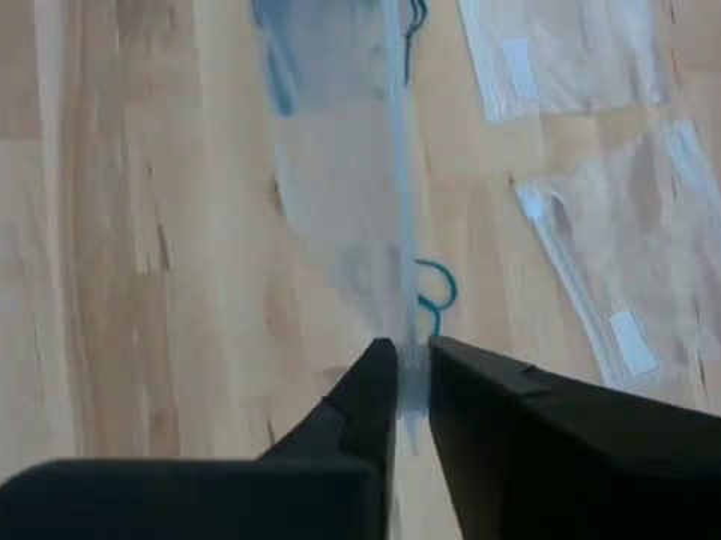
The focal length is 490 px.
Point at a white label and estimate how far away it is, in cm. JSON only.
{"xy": [640, 360], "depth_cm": 33.2}
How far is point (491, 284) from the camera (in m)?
0.315
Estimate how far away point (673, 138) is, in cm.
35.4
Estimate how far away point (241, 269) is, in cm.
28.5
